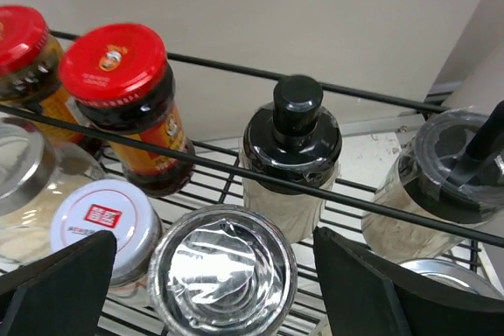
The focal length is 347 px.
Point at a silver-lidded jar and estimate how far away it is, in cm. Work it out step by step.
Pixel: (222, 282)
Edge pixels: (154, 249), (289, 310)
Span in pixels = sqrt((289 - 154)^2 + (310 - 249)^2) = 148 px
Physical span: about 7.0 cm
Distance from the camera = focal length * physical span / span in pixels = 347 * 7.0 / 148 = 16.4 cm
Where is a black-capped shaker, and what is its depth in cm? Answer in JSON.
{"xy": [292, 150], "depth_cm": 19.3}
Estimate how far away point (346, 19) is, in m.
0.383
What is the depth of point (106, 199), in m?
0.205
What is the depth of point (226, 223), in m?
0.172
